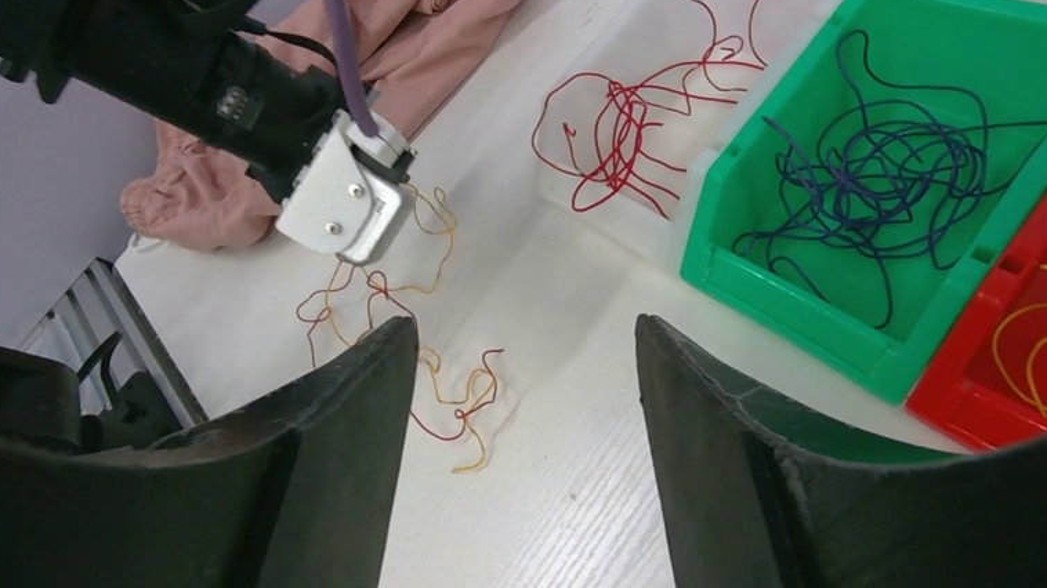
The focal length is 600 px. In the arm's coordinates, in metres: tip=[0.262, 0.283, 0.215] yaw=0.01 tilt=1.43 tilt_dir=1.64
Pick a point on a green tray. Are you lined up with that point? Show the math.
Green tray: pixel (1029, 53)
Where the gripper would land if lowered straight down: (686, 471)
Error right in the picture ≈ 0.191 m
Error up in the picture ≈ 0.158 m
Picture right, in the arm's axes = (cos(yaw), sin(yaw)) = (cos(0.01), sin(0.01)) = (1.000, 0.010)
Picture up, in the arm's axes = (-sin(yaw), cos(yaw)) = (-0.010, 1.000)
Move = error right * picture right + error up * picture up = 0.191 * (1.000, 0.010) + 0.158 * (-0.010, 1.000) = (0.189, 0.160) m
New position = tip + move = (0.262, 0.283) + (0.189, 0.160) = (0.451, 0.443) m
Distance to move = sqrt(0.189^2 + 0.160^2) = 0.248 m
Lined up (within 0.02 m)? 0.248 >= 0.02, so no
